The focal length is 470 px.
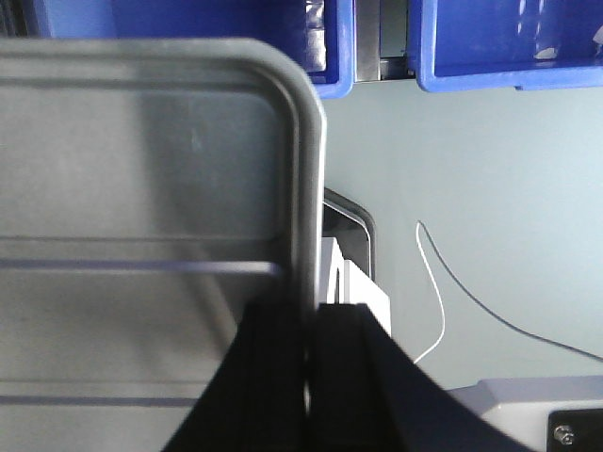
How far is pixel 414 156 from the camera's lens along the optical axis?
3.283 feet

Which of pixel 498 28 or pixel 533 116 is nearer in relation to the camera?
pixel 498 28

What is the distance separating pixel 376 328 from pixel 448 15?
2.289 feet

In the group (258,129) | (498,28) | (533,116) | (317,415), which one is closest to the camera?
(317,415)

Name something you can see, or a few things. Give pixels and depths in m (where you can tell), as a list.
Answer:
- tray (142, 188): 0.110 m
- thin white cable (438, 286)

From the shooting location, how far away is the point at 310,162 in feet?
0.372

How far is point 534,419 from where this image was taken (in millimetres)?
316

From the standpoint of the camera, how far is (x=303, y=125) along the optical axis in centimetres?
11.1

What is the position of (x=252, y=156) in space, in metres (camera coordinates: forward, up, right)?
(0.115, 0.013, -0.012)

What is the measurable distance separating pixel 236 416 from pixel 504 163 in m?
1.021

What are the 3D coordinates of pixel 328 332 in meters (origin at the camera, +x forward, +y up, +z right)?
(0.103, -0.027, 0.006)

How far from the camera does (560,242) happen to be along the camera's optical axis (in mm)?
1084

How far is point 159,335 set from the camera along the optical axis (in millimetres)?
130

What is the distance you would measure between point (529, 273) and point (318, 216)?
1149 mm

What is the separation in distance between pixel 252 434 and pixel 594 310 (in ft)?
3.932

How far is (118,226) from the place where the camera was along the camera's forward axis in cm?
11.5

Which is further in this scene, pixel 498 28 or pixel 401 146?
pixel 401 146

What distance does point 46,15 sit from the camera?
19.72 inches
